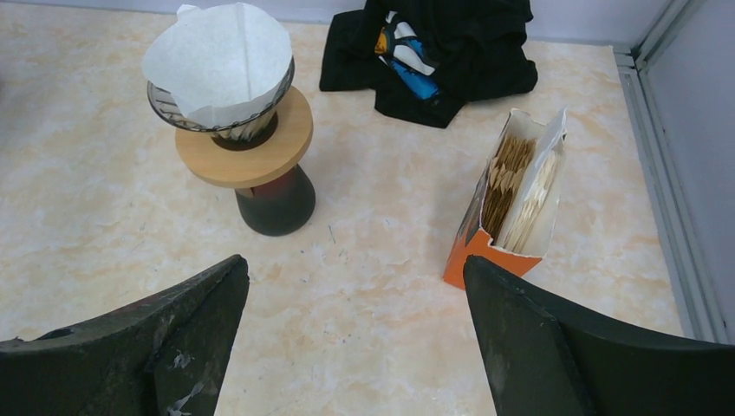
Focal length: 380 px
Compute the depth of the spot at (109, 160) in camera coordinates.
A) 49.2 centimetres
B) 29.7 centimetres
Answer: A)
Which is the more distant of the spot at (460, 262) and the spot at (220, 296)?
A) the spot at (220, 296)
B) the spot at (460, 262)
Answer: B)
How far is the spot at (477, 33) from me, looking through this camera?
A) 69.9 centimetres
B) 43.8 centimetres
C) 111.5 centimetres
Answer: B)
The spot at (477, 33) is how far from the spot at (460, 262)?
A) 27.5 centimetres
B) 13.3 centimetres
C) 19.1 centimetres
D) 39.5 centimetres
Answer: A)
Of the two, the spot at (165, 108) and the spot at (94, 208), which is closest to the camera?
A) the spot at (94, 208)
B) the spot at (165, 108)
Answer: B)
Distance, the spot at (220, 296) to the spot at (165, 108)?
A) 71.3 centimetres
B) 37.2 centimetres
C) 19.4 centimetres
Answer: C)
